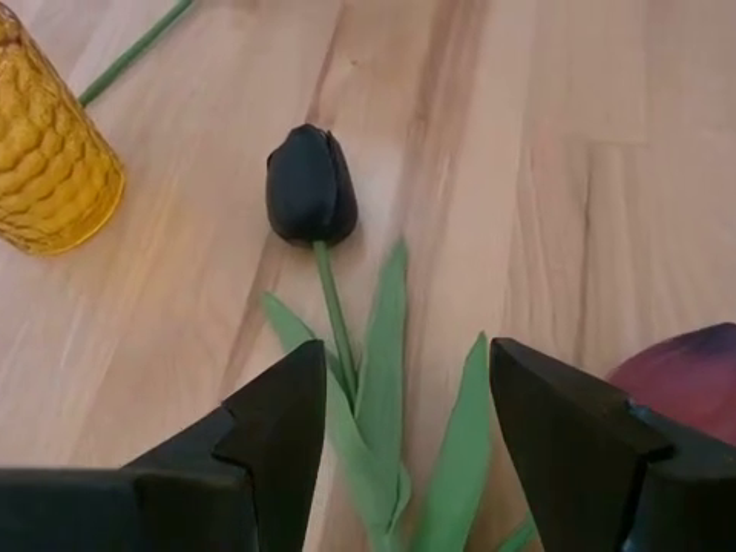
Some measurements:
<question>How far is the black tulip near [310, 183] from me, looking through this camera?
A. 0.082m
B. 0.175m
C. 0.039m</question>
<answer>B.</answer>
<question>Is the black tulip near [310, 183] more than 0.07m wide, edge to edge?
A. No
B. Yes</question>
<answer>A.</answer>
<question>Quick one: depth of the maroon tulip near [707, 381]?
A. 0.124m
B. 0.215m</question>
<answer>A.</answer>
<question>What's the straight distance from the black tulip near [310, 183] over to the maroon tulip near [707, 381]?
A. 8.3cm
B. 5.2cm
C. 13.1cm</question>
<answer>C.</answer>
